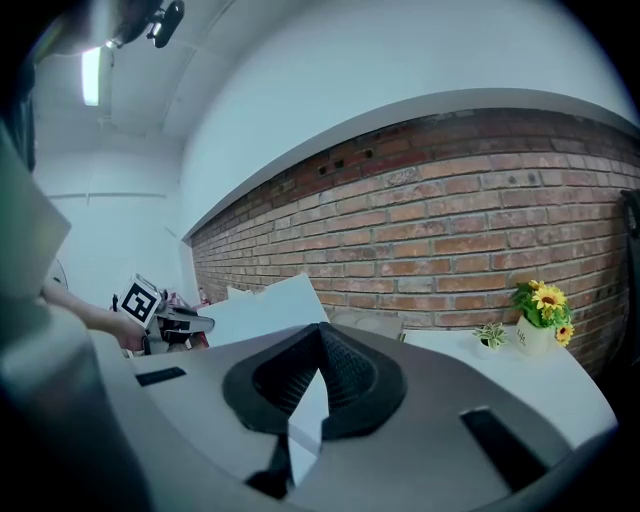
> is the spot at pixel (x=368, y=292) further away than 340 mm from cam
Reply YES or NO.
YES.
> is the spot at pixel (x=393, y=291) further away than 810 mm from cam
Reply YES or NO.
NO.
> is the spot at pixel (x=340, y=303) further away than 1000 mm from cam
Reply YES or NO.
NO.
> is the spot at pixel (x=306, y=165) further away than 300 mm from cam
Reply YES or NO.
YES.
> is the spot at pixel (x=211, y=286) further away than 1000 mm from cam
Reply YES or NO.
YES.
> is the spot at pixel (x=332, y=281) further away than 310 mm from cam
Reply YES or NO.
YES.
